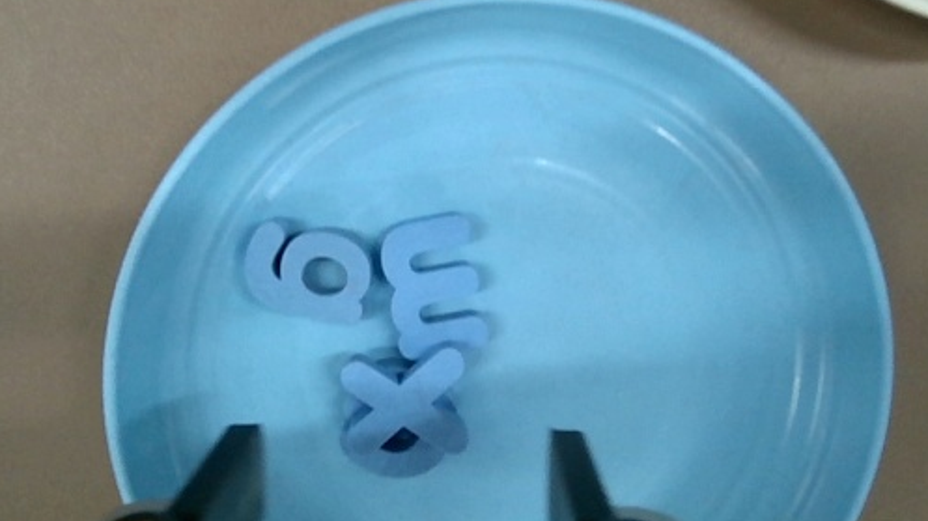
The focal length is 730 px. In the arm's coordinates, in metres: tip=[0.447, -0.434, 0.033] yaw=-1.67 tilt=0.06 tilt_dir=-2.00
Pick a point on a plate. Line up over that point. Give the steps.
Plate: at (678, 301)
Spot straight below the gripper: (405, 429)
Error right in the picture ~ 0.075 m
Error up in the picture ~ 0.031 m
Picture right, in the arm's axes = (cos(yaw), sin(yaw)) = (cos(-1.67), sin(-1.67)) = (-0.099, -0.995)
Picture up, in the arm's axes = (-sin(yaw), cos(yaw)) = (0.995, -0.099)
Move = error right * picture right + error up * picture up = 0.075 * (-0.099, -0.995) + 0.031 * (0.995, -0.099) = (0.023, -0.078) m
Target = tip + move = (0.447, -0.434) + (0.023, -0.078) = (0.470, -0.512) m
Length of the move = sqrt(0.023**2 + (-0.078)**2) = 0.081 m
Lined up before moving (within 0.02 m)? 0.081 >= 0.02, so no
